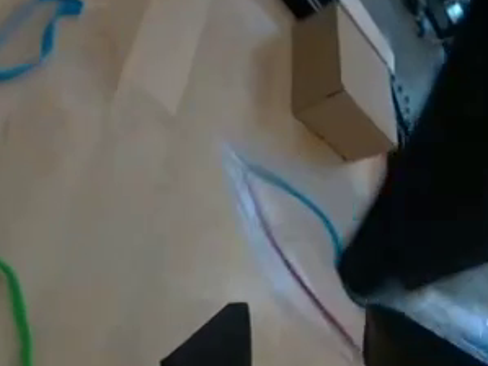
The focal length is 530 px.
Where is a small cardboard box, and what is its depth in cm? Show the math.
Position in the image: (340, 74)
Endpoints: (330, 5), (349, 159)
Span in pixels = √((349 − 330)² + (159 − 5)²) = 155 px
Physical span ≈ 14.3 cm
Distance = focal length × physical span ÷ span in pixels = 530 × 14.3 ÷ 155 = 48.9 cm
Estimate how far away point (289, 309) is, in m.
0.390
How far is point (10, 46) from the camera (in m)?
0.256
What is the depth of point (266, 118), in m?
0.434
